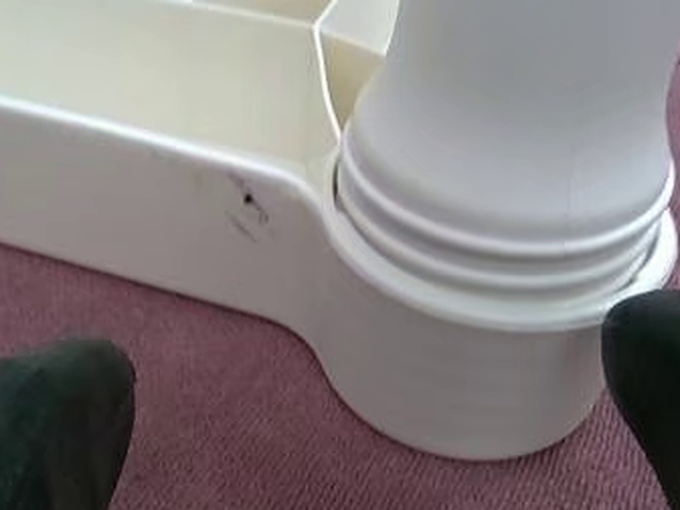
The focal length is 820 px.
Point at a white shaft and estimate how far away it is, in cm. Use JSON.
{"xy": [504, 154], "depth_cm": 11.0}
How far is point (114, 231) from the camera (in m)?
0.164
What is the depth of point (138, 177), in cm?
14.9
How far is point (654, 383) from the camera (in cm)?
9.4
